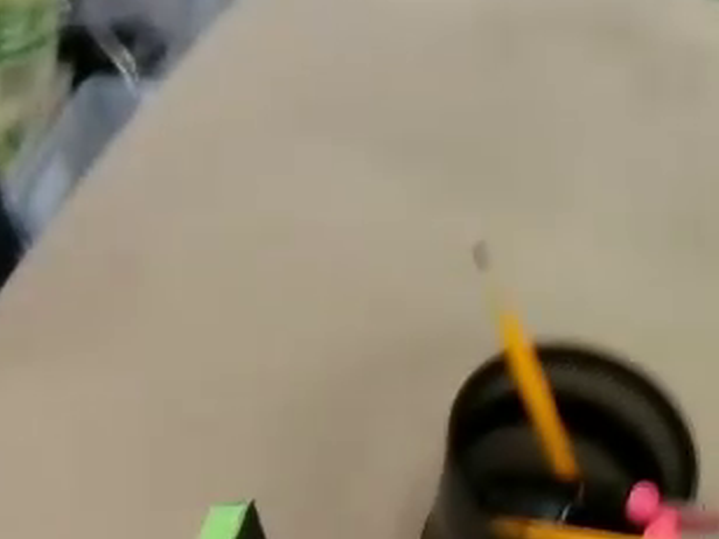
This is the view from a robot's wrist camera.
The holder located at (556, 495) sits 268 millimeters from the camera.
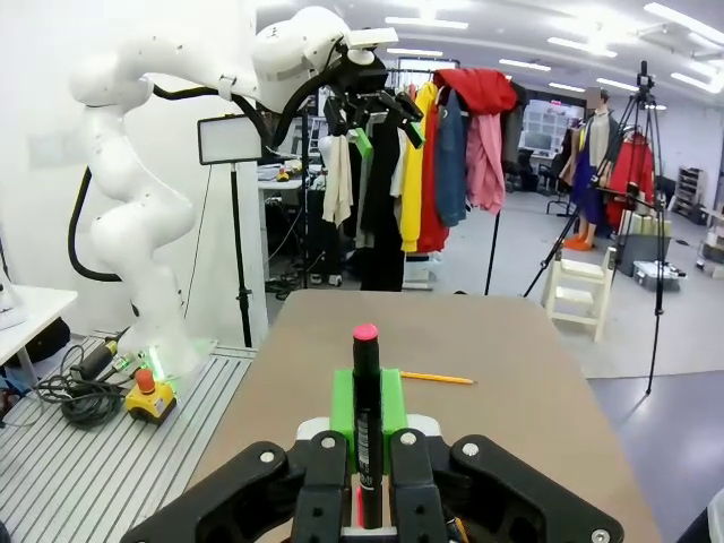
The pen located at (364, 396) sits 138 millimeters from the camera.
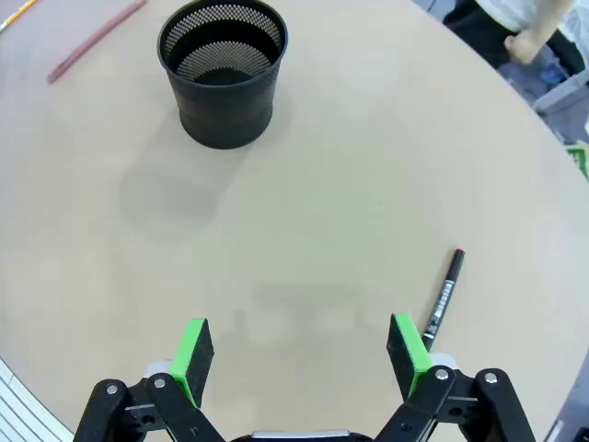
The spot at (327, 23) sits 308 millimeters from the camera.
